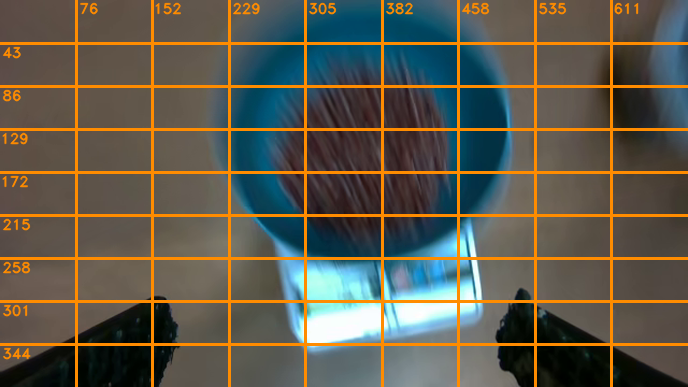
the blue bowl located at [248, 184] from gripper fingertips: 12.8 cm
